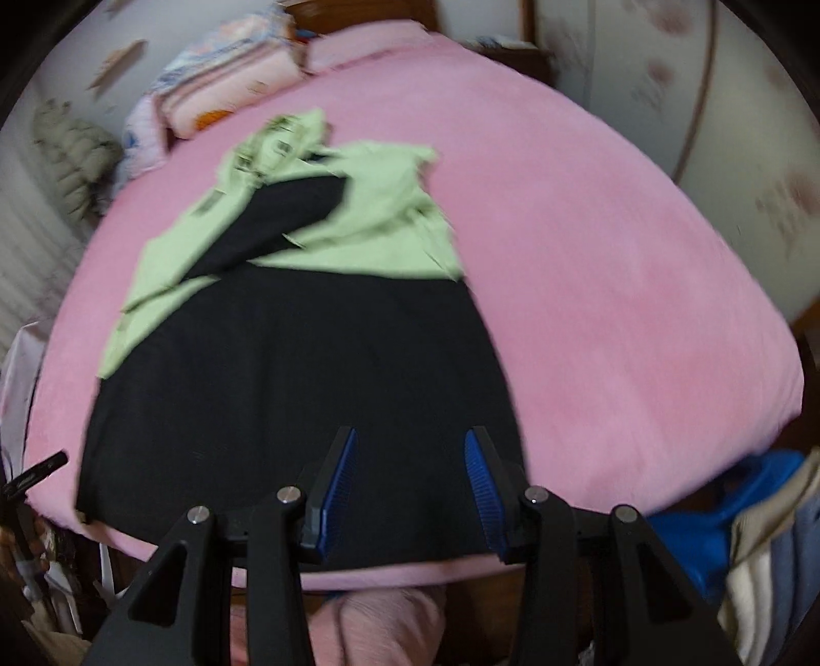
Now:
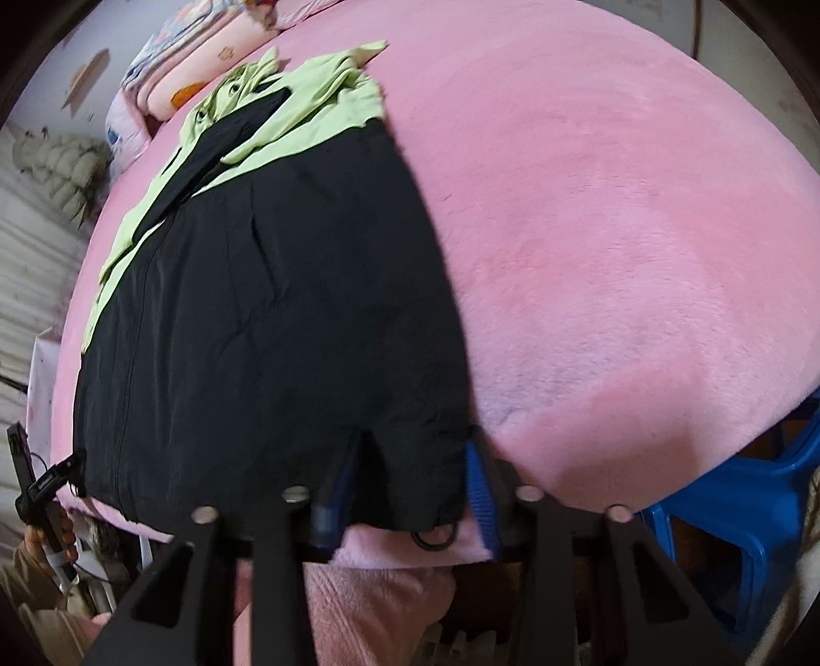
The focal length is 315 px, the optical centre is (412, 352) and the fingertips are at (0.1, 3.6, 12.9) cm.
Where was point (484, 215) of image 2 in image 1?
[535, 376]
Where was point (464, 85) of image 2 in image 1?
[521, 249]
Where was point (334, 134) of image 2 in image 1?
[425, 276]
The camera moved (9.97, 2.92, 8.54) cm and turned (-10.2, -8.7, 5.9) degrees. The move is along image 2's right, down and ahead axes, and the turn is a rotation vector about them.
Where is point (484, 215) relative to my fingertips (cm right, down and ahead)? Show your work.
Same point in image 1: (535, 376)
Lens distortion: small
Corrected for the turn = (535, 376) rotated by (10.2, 8.7, -5.9) degrees = (594, 303)
Shift in x = 594 − 484 = 110 px
Pixels from centre = 594 − 412 = 182 px
Depth = (focal length × move right − pixels from centre × move ahead) / shift = (315 × 9.97 − 182 × 8.54) / 110 = (3140.55 − 1554.28) / 110 = 1586.27 / 110 = 14.4 cm
Right of the camera ≈ 3.6 cm
Down from the camera ≈ -6.9 cm
Offset = (right, down, depth) − fingertips = (3.6, -6.9, 14.4) − (0.1, 3.6, 12.9) = (3.5, -10.5, 1.5) cm
If I closed now, would that point be between the fingertips? no
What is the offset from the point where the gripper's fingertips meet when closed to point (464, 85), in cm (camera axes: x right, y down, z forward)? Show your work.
Same point in image 1: (521, 249)
Lens distortion: large, but it has little effect on this depth
Corrected for the turn = (521, 249) rotated by (10.2, 8.7, -5.9) degrees = (574, 157)
Shift in x = 574 − 464 = 110 px
Pixels from centre = 574 − 412 = 162 px
Depth = (focal length × move right − pixels from centre × move ahead) / shift = (315 × 9.97 − 162 × 8.54) / 110 = (3140.55 − 1383.48) / 110 = 1757.07 / 110 = 16.0 cm
Right of the camera ≈ 3.7 cm
Down from the camera ≈ -18.8 cm
Offset = (right, down, depth) − fingertips = (3.7, -18.8, 16.0) − (0.1, 3.6, 12.9) = (3.6, -22.4, 3.1) cm
If I closed now, would that point be between the fingertips? no
